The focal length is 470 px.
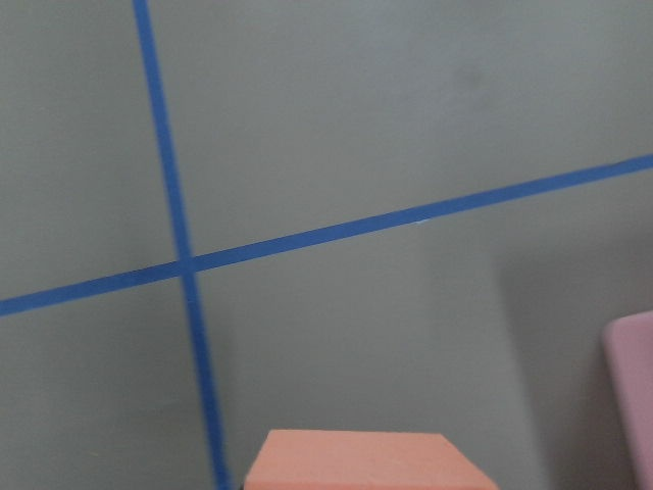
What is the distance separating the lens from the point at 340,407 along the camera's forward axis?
0.305 meters

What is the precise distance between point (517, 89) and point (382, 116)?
0.106 meters

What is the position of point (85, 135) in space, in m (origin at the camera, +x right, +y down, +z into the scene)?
(-0.165, -0.076, 0.323)

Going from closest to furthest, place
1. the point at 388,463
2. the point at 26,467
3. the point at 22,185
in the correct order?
1. the point at 388,463
2. the point at 26,467
3. the point at 22,185

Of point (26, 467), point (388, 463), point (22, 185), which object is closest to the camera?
point (388, 463)

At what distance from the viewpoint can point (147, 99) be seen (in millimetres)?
330

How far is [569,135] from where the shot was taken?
0.349m

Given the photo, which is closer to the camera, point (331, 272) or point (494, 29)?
point (331, 272)

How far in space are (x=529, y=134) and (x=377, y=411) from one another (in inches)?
8.87

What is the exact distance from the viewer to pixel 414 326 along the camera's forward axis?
31.7 cm

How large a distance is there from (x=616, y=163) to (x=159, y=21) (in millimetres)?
349

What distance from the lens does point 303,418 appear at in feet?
0.990

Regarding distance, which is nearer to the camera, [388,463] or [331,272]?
[388,463]

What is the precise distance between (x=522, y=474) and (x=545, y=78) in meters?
0.281

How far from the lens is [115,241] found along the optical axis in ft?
1.023

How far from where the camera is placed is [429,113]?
1.128ft

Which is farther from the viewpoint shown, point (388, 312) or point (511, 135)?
point (511, 135)

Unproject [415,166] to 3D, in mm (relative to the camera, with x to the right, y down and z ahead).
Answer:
(63, -57, 336)

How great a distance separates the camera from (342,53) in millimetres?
347

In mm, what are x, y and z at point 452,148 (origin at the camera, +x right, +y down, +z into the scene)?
(91, -71, 340)

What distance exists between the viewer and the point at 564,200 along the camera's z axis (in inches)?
13.36

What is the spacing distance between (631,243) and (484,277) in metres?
0.112

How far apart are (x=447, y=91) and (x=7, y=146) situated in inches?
12.17
